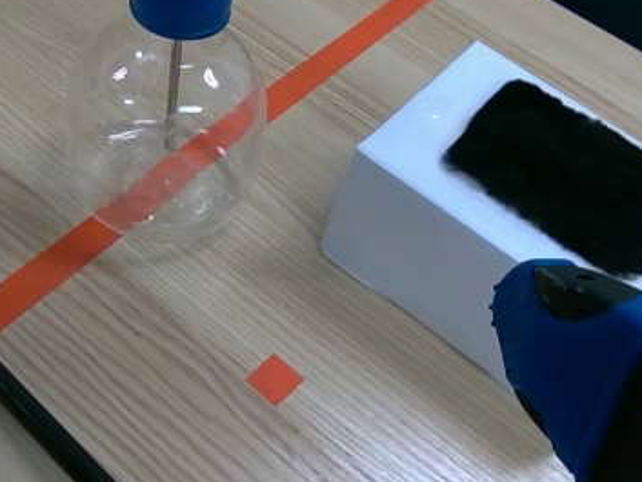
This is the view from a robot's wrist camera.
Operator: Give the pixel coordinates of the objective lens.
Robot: The camera can't see the objective lens from here.
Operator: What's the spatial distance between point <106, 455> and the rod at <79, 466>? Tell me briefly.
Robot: distance from point <106, 455> to the rod at <79, 466> is roughly 0.7 inches
